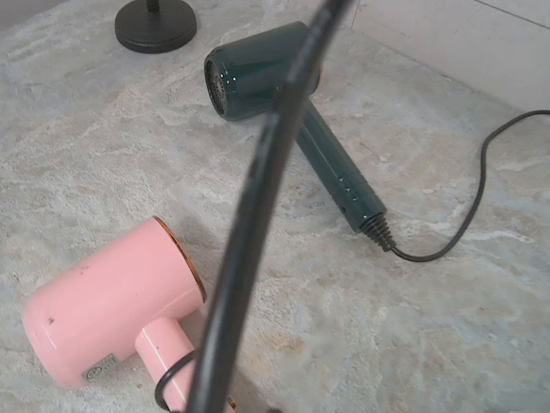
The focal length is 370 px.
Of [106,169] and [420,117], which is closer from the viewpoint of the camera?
[106,169]

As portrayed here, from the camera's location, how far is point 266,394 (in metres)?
0.28

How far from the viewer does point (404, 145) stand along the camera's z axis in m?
0.44

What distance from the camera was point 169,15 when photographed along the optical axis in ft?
1.71

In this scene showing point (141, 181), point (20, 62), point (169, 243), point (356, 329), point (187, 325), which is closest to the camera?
point (169, 243)

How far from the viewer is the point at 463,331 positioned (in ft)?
1.06

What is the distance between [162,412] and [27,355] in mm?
119

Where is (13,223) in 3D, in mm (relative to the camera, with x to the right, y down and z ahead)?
(-257, 16, 327)

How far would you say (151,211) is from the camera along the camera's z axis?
35.2 cm

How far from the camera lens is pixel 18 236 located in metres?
0.32

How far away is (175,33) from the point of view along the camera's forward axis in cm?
50.3

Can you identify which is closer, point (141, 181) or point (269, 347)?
point (269, 347)

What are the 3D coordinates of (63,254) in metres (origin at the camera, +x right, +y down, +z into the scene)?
(-0.198, 0.042, 0.315)

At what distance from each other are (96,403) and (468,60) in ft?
1.82

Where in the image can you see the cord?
[258, 187]

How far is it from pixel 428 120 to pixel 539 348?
244mm

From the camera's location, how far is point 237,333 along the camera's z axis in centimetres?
7.6

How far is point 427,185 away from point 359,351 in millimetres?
188
